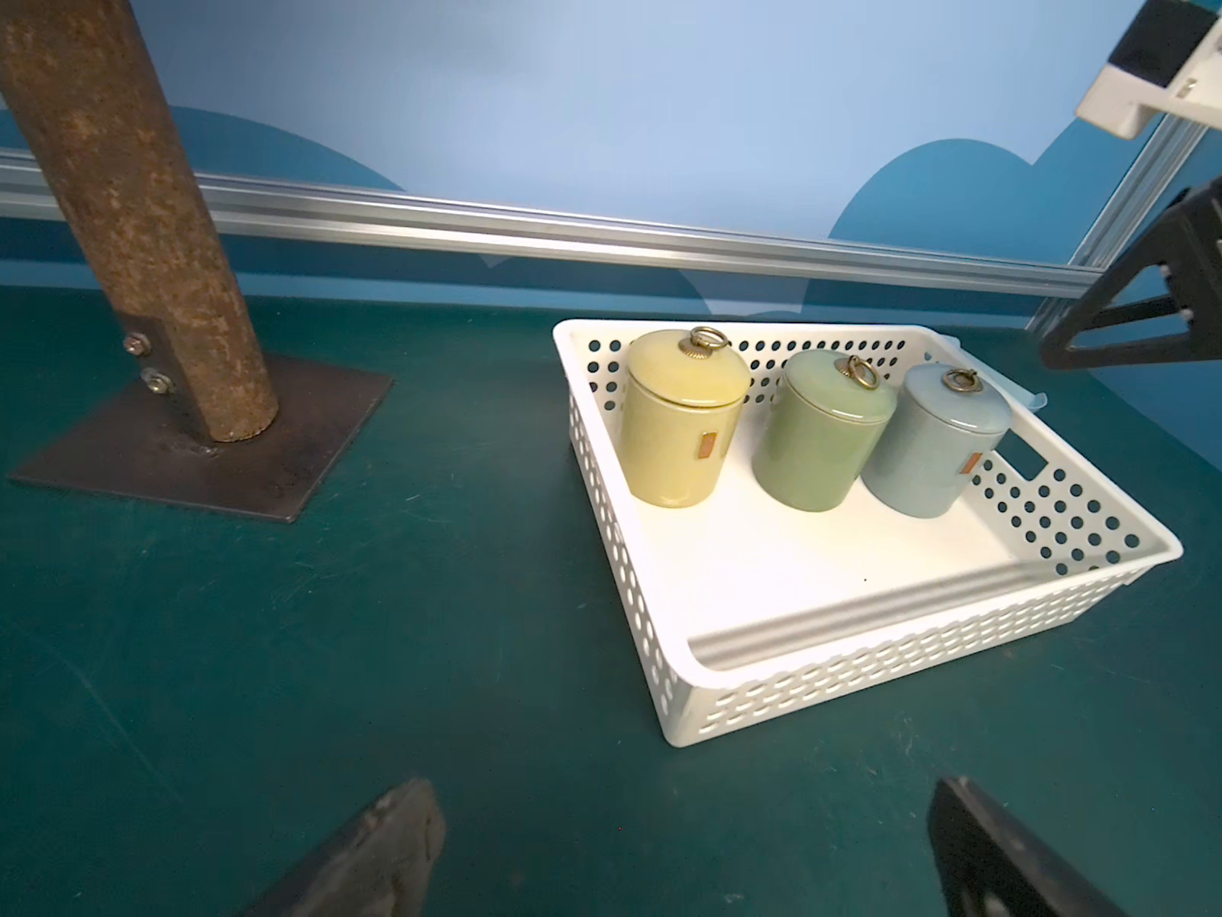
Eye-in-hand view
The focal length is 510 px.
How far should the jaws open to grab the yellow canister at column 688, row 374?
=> Maybe 0.071 m.
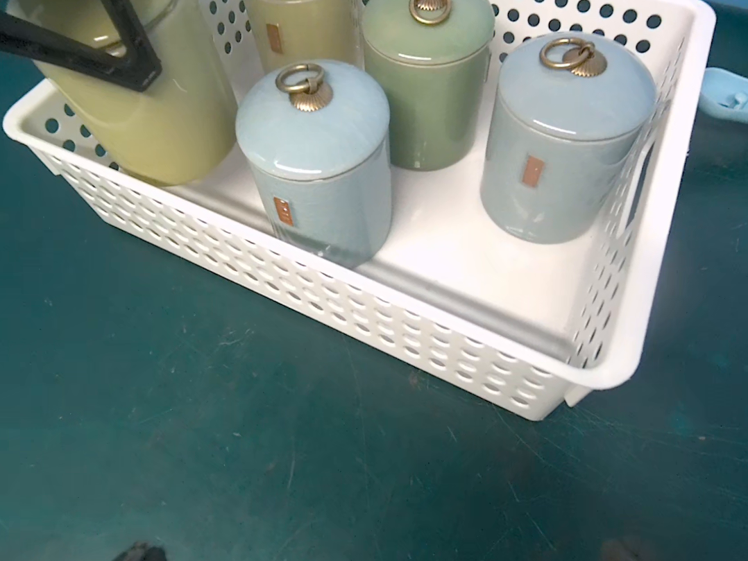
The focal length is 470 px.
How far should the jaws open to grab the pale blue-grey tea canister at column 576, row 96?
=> Maybe 0.077 m.
